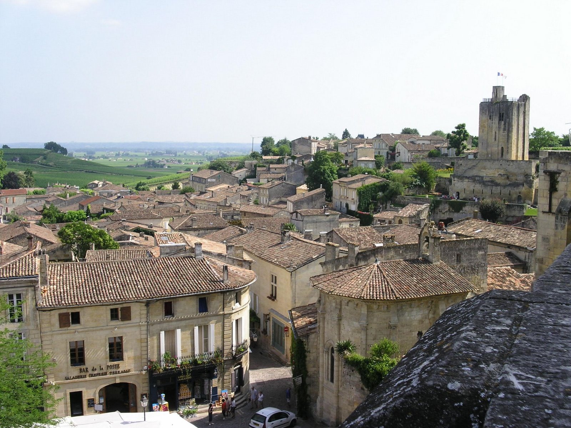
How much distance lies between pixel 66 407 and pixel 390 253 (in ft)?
51.8

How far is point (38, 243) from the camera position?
31.4 metres

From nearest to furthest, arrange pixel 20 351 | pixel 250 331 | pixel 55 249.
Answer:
pixel 20 351 < pixel 250 331 < pixel 55 249

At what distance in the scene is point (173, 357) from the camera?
2705 cm

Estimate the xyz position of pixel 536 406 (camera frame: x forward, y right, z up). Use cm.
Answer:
(230, 98, -75)

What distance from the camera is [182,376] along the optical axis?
2716 centimetres

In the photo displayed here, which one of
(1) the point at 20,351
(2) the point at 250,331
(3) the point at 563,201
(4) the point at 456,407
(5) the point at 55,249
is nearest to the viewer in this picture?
(4) the point at 456,407

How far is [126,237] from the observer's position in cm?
5672

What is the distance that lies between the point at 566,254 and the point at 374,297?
616 inches

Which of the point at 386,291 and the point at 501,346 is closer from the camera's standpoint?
the point at 501,346

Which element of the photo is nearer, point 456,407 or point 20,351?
point 456,407

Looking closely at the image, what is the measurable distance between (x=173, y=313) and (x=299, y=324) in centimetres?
582

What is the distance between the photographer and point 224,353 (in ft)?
92.0

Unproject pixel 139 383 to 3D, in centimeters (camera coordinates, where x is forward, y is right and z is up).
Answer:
(2677, -660, -765)

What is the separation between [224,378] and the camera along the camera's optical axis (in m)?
28.1

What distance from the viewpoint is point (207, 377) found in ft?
91.7

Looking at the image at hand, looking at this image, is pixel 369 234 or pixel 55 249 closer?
pixel 369 234

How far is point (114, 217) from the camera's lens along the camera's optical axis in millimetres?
76188

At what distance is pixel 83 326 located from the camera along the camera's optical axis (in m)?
25.8

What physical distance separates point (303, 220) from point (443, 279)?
126ft

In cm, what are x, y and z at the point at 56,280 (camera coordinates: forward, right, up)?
(2669, -1030, -301)

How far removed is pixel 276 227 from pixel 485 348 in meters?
55.0

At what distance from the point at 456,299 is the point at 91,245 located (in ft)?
104
